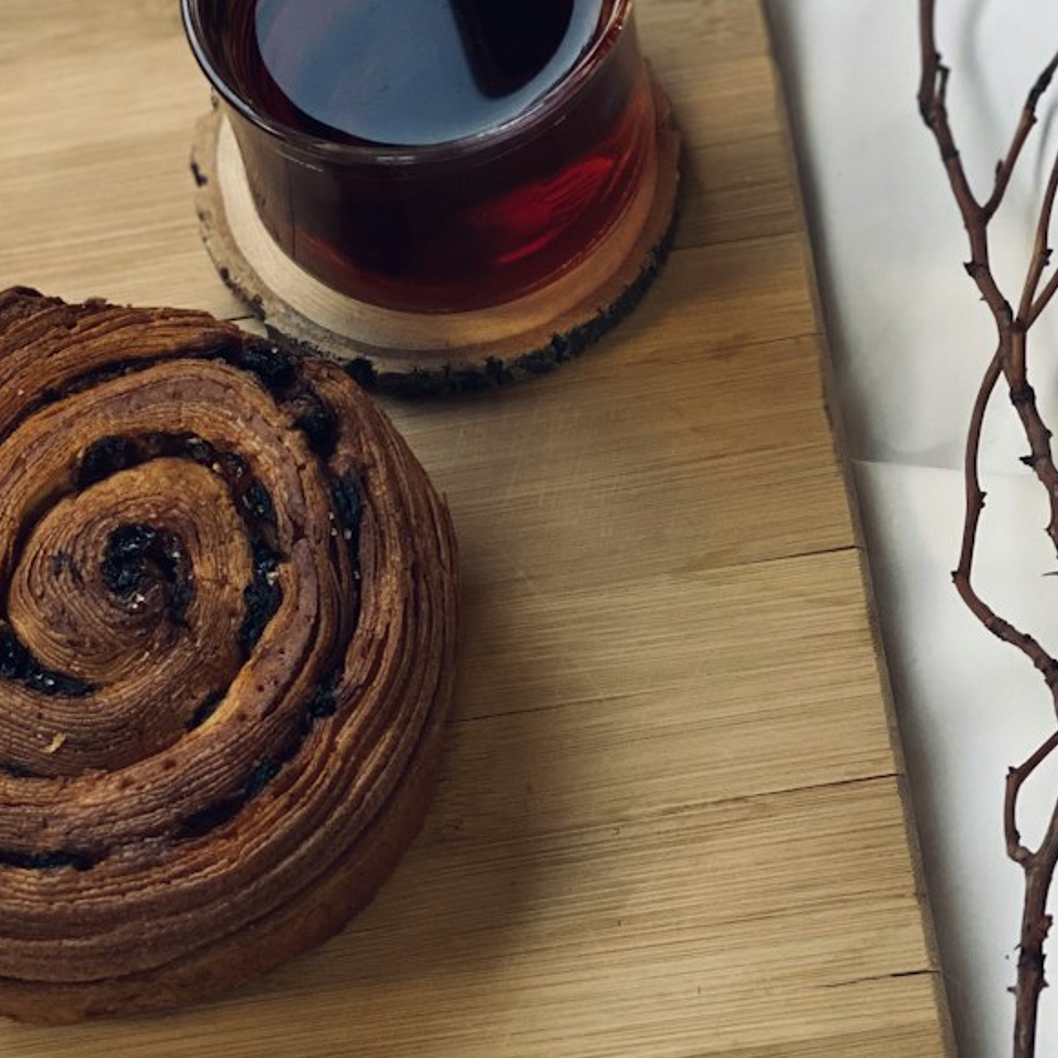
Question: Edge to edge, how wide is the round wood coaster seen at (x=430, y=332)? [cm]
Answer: 7.6

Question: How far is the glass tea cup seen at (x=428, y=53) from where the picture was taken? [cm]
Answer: 65.0

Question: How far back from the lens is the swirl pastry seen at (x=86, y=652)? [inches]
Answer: 23.6

